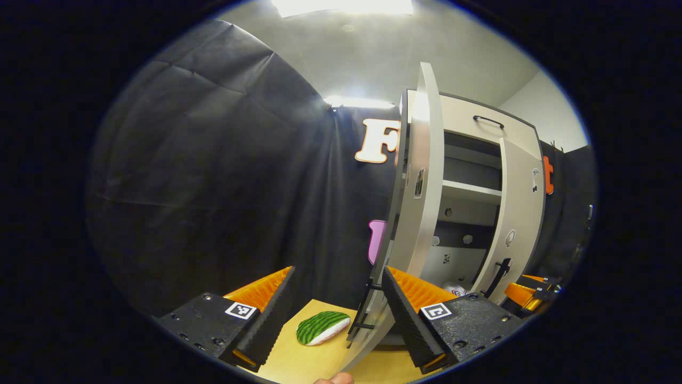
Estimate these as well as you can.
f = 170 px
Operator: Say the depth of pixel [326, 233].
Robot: 37.7 in, roughly.
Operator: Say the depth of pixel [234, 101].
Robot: 12.4 in, roughly.
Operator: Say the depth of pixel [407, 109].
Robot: 14.7 in, roughly.
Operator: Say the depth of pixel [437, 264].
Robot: 21.9 in, roughly.
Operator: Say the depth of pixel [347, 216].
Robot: 37.5 in, roughly.
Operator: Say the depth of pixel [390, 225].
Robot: 14.2 in, roughly.
